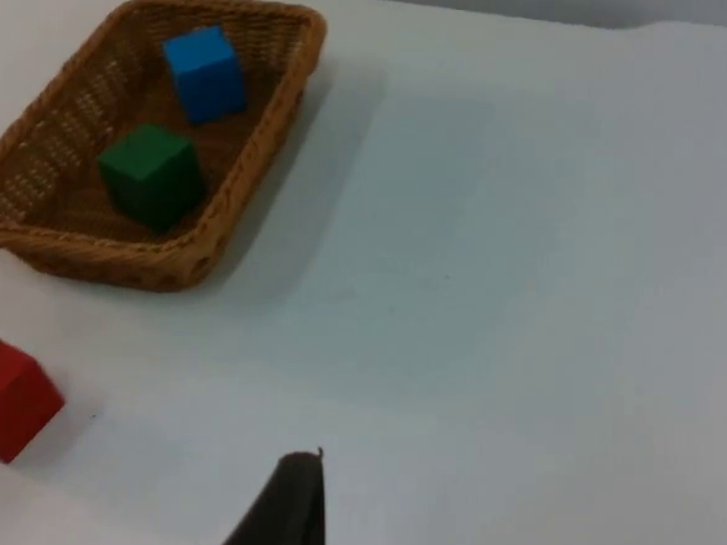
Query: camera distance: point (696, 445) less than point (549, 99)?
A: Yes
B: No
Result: A
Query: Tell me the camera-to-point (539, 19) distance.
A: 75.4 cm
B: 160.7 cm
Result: A
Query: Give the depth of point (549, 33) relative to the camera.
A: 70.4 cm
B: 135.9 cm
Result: A
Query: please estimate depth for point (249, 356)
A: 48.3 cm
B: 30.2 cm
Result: A
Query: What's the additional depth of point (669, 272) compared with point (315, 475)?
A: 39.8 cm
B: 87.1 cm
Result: A
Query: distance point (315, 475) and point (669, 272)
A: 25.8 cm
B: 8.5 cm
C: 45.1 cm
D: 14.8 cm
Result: C
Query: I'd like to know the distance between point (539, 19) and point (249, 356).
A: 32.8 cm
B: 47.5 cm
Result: B
